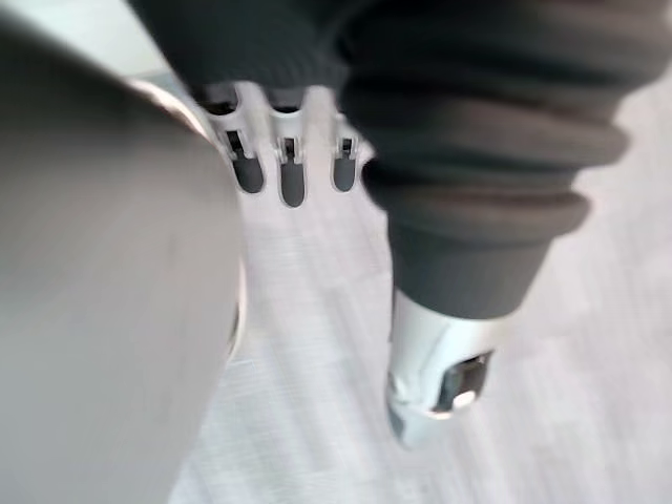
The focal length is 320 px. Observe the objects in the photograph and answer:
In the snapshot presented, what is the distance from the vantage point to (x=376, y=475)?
0.663 m

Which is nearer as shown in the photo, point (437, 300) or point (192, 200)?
point (437, 300)

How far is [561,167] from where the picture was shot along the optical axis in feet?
0.168

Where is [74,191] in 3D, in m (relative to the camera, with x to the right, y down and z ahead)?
(-0.073, -0.019, 0.086)

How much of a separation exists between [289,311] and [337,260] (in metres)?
0.133

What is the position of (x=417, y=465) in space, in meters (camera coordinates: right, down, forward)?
(0.156, 0.437, 0.679)

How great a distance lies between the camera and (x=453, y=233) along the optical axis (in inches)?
2.26

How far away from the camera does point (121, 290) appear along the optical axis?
0.100 metres

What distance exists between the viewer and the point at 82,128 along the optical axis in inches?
3.55

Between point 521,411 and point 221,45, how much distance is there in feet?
2.864

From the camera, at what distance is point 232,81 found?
0.250ft

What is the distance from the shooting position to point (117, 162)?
3.93 inches

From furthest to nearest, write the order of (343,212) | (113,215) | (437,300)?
(343,212), (113,215), (437,300)

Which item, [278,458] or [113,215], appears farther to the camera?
[278,458]

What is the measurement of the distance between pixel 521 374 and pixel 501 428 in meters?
0.129

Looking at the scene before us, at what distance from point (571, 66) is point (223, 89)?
0.097 m

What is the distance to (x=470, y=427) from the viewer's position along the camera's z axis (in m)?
0.696

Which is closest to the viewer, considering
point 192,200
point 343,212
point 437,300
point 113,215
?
point 437,300

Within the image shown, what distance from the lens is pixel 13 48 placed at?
0.080 m

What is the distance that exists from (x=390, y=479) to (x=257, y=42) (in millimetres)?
795

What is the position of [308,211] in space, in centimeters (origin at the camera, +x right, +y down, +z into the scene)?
(-6.8, -9.3, 59.8)

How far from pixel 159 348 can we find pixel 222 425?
22.61 inches
